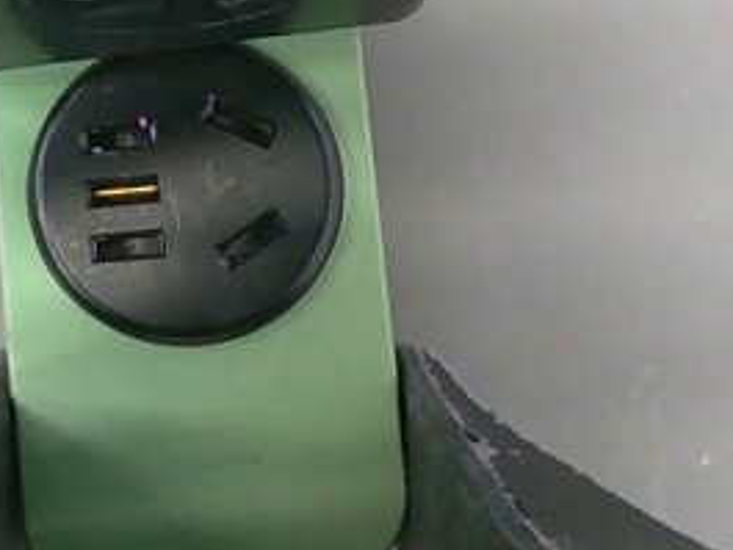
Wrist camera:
Which one is farther, camera-wise: the round multi-socket at (186,208) or point (695,288)? Answer: point (695,288)
What depth would a depth sensor at the camera report for point (410,291)? Measure in centimetres. Just the number. Answer: 18.1
Along the viewing direction, how far away is the green power strip at (206,454)? Measure in centimetres. Just the number. Answer: 12.5
Camera distance of point (676,78)? Measure in centimetres. Just the number. Answer: 19.3
Need depth of point (712,429) from the camera. Measure in centimetres. Just the number. Answer: 18.8
